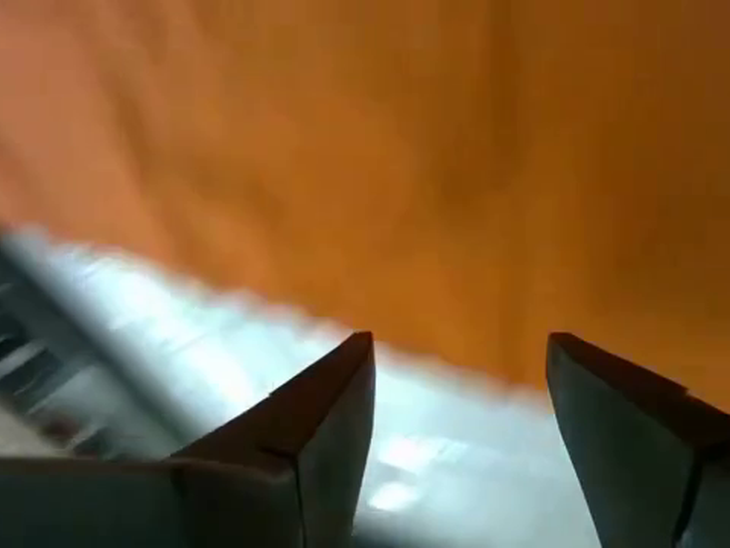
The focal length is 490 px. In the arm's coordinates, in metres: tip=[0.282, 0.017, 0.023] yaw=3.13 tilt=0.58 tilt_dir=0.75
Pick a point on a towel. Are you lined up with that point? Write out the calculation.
Towel: pixel (536, 152)
Where the gripper would land: (518, 257)
Error right in the image ≈ 0.001 m
Error up in the image ≈ 0.033 m
Image right, in the arm's axes = (cos(yaw), sin(yaw)) = (cos(3.13), sin(3.13)) = (-1.000, 0.012)
Image up, in the arm's axes = (-sin(yaw), cos(yaw)) = (-0.012, -1.000)
Move = error right × image right + error up × image up = 0.001 × (-1.000, 0.012) + 0.033 × (-0.012, -1.000) = (-0.001, -0.033) m
Goal = tip + move = (0.282, 0.017) + (-0.001, -0.033) = (0.281, -0.016) m
Length of the move = √((-0.001)² + (-0.033)²) = 0.033 m
Lined up (within 0.02 m)? 0.033 ≥ 0.02, so no
